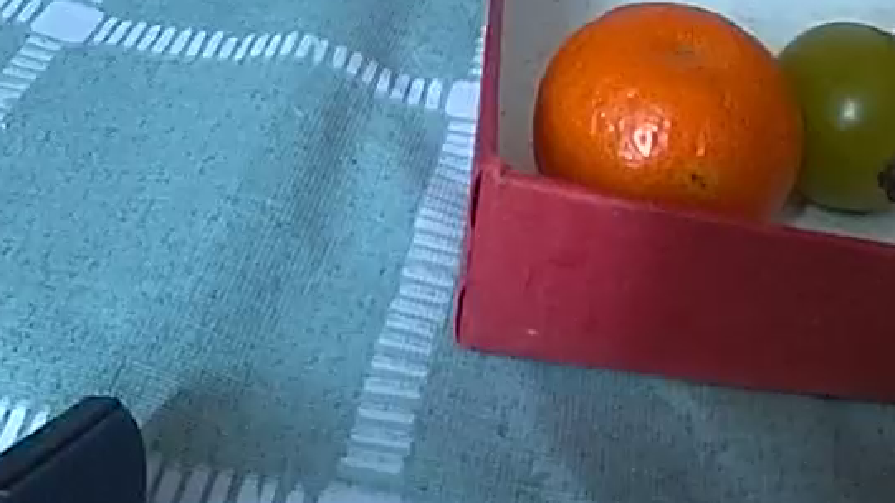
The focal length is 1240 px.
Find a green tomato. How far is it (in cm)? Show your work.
Position in the image: (866, 91)
Edge pixels: (852, 22), (882, 209)
Size in the image = sqrt((882 - 852)**2 + (209 - 22)**2) = 189 px
True size ~ 3.4 cm
Depth = focal length * true size / size in the image = 1240 * 3.4 / 189 = 22.3 cm
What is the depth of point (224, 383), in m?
0.169
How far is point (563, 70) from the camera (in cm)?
19.6
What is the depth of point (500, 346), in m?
0.182
